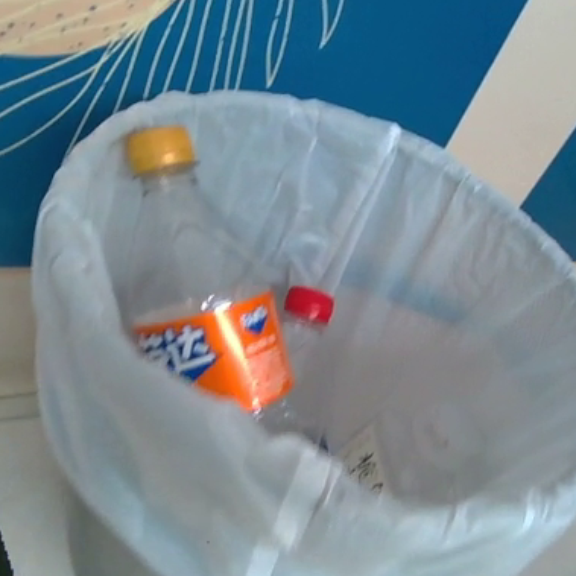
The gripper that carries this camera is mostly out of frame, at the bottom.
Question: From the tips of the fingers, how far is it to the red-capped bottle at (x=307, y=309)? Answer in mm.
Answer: Measured at the fingertips, my distance to the red-capped bottle at (x=307, y=309) is 299 mm.

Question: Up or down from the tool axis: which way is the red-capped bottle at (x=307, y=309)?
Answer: In the tool frame, pointing straight at the red-capped bottle at (x=307, y=309) requires the gripper to move down.

